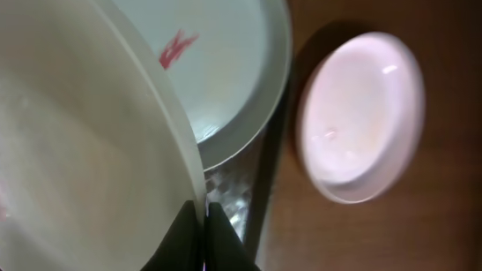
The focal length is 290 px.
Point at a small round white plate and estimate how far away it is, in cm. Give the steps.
Pixel: (360, 111)
Endpoints: (340, 201), (382, 33)
Size in the image = √((382 − 340)² + (201 − 33)²) = 173 px
Real size ≈ 18.8 cm
Distance from the camera = focal length × real size / size in the image = 290 × 18.8 / 173 = 31.5 cm
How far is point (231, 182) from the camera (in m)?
0.272
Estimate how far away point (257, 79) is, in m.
0.273
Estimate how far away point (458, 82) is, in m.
0.438
